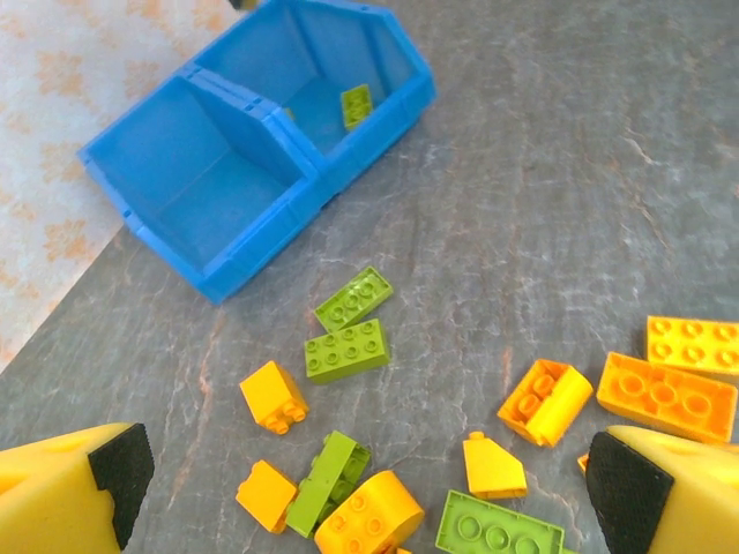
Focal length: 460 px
If I'm looking through this camera, how far away is the long olive-green brick @ column 329, row 483 in centimeters?
28.7 cm

how far away is the spot at pixel column 710, row 287 from the camera in this shot
Answer in centimeters.
30.0 cm

Figure out whether the blue bin @ column 260, row 237 or the rounded orange brick @ column 370, row 514 is nearer the camera.
The rounded orange brick

